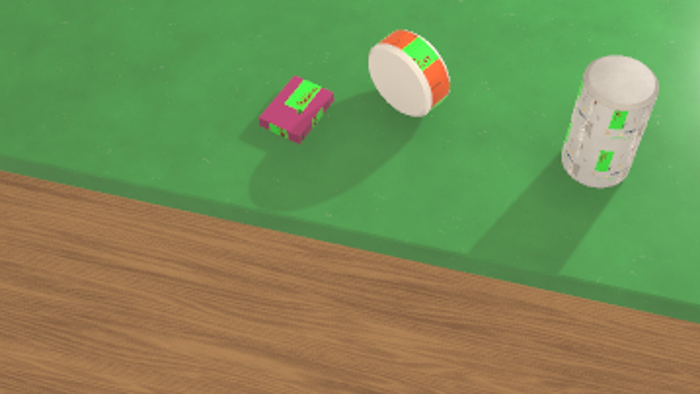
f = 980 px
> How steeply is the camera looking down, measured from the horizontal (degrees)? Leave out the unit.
55
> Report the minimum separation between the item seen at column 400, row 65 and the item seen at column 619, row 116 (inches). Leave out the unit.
5
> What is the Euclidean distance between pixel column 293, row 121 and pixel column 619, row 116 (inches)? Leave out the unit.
12
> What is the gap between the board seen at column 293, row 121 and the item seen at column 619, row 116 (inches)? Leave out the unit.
9
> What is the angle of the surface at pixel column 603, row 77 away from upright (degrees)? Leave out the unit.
90
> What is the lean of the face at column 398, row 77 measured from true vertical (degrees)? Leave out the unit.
0
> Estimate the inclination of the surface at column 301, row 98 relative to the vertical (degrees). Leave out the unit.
90
